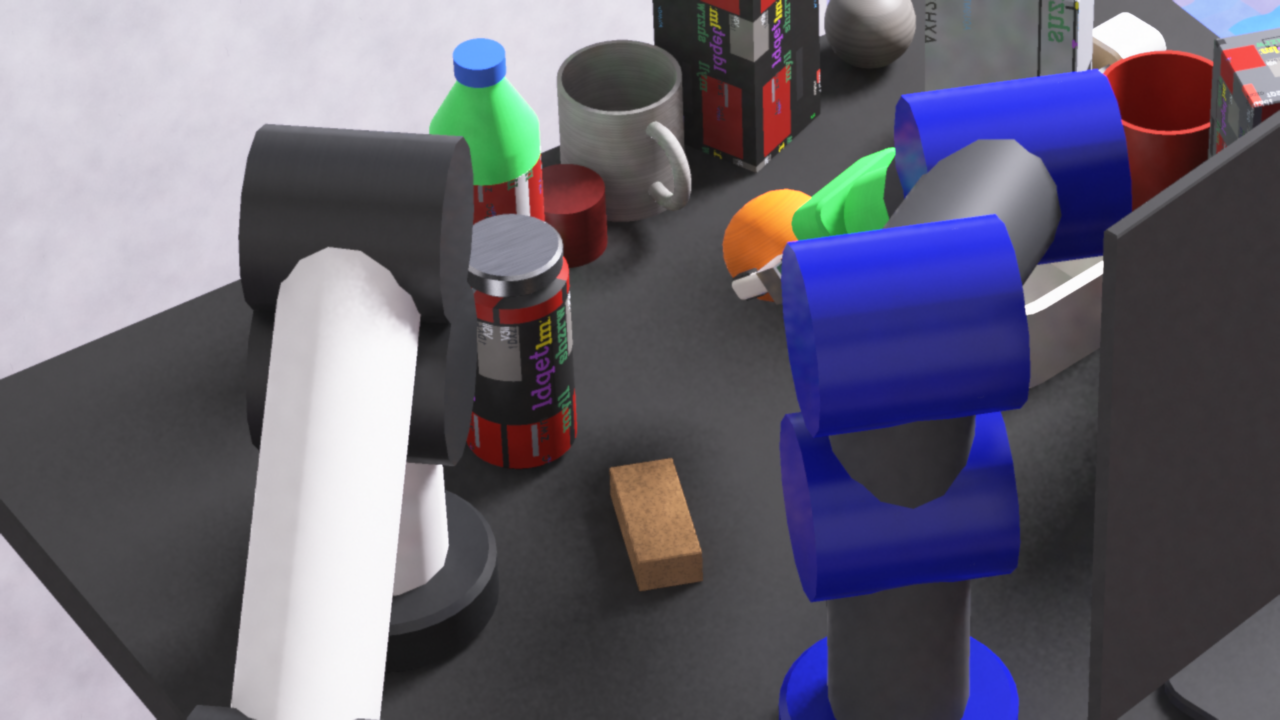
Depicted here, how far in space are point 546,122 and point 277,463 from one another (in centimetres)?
99.8

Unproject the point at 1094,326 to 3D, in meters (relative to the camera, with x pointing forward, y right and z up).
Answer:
(2.883, 0.261, 0.019)

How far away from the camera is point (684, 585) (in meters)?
2.754

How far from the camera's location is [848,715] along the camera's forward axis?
102.63 inches

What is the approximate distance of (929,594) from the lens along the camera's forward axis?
2540 mm

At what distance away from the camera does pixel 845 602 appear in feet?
8.390

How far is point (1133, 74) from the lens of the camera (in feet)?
9.643

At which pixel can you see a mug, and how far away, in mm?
(626, 125), 2956 mm

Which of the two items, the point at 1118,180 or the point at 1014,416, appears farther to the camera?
the point at 1014,416

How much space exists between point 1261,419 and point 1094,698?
0.522 feet

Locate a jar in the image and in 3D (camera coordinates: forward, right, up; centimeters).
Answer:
(521,344), at (276.7, -6.5, 0.9)

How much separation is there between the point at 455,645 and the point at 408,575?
4.7 centimetres

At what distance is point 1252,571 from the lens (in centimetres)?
251.1

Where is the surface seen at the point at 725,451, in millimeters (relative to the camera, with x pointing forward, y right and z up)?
(2839, 48, -52)

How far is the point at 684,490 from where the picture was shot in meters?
2.815

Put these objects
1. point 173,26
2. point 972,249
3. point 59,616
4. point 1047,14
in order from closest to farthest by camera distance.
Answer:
point 972,249 → point 1047,14 → point 173,26 → point 59,616

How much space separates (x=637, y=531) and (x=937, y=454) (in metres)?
0.324

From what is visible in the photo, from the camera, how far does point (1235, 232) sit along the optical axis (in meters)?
2.347

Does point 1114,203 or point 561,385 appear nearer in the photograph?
point 1114,203
